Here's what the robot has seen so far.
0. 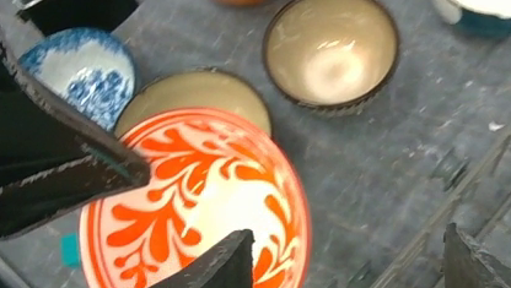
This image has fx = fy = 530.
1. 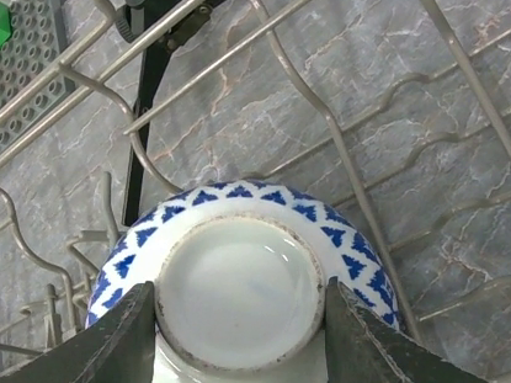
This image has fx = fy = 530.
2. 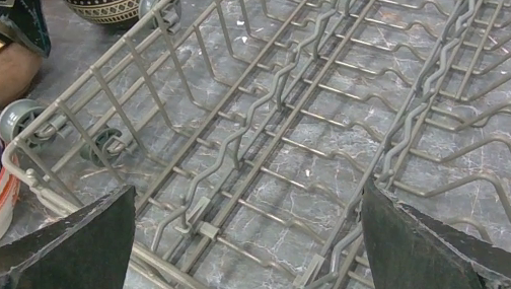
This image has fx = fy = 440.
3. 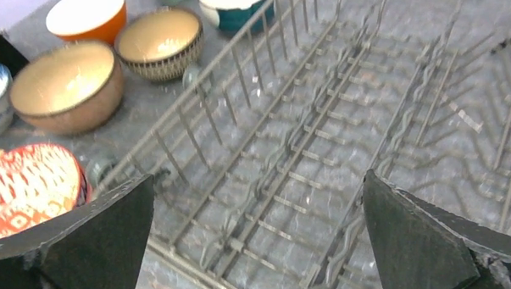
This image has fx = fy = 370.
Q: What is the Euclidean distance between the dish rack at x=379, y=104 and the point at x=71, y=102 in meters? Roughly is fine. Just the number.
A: 0.37
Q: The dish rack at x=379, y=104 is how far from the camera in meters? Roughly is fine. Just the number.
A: 0.40
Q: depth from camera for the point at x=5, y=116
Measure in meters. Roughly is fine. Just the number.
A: 0.45
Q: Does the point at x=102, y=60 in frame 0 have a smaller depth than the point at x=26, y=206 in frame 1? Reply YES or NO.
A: NO
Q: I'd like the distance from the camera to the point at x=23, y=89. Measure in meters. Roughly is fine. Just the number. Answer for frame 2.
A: 0.38
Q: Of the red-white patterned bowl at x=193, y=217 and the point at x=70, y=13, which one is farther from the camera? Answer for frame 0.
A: point at x=70, y=13
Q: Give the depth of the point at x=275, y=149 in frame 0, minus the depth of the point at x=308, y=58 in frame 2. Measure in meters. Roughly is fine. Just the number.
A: -0.13
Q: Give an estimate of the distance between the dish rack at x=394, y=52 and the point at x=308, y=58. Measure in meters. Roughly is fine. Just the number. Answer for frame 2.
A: 0.07
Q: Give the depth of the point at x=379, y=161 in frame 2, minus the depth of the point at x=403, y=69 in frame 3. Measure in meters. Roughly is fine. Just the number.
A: -0.12
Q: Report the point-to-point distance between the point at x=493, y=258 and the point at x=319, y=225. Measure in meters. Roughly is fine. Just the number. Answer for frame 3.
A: 0.27
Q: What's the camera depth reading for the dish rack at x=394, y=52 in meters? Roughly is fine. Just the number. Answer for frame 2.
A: 0.36
